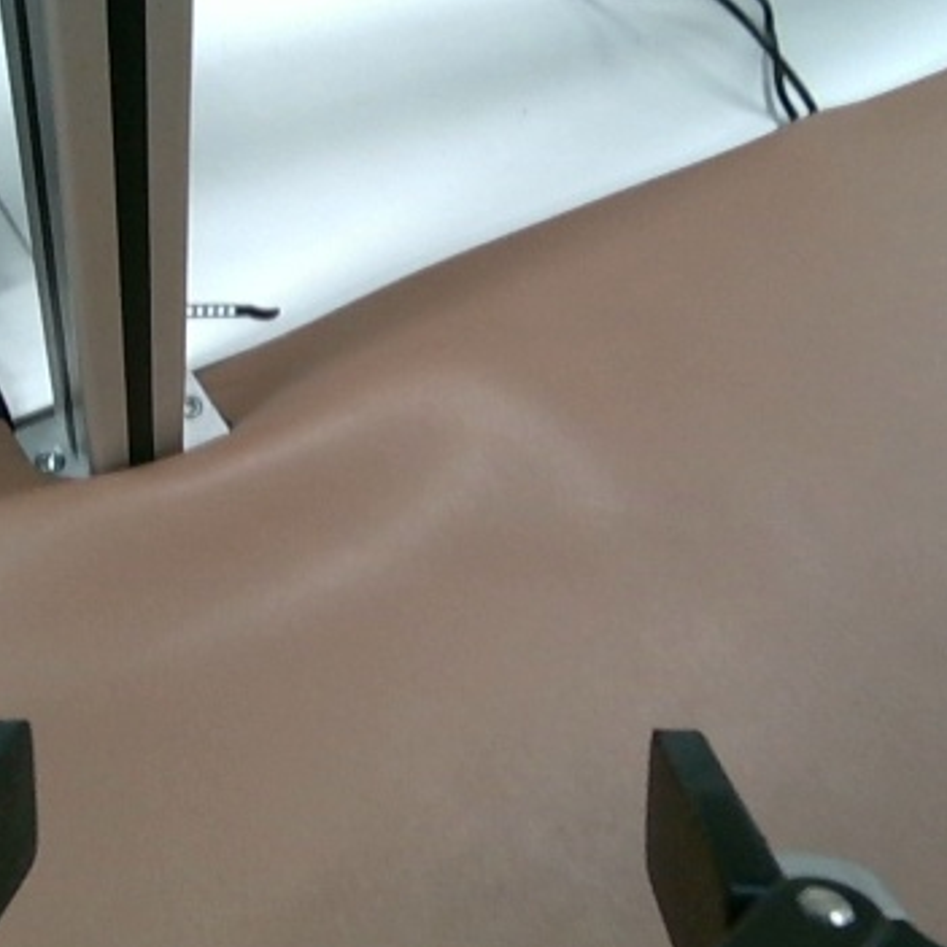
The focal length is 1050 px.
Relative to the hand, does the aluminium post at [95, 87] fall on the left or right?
left

